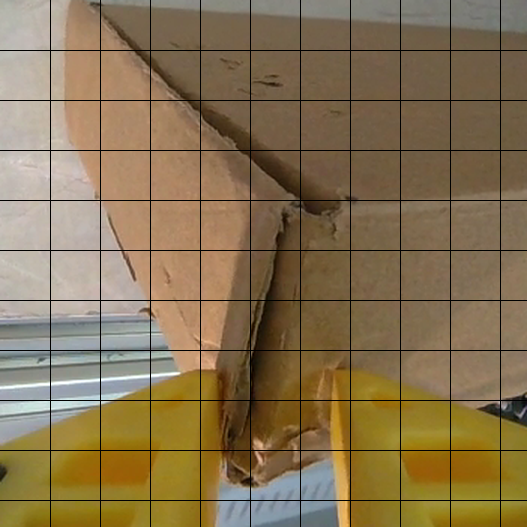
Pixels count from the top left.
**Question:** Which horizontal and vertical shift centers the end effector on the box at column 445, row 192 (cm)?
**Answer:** Right by 2.6 cm and up by 3.1 cm

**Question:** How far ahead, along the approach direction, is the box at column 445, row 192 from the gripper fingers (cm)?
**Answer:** 1.1 cm

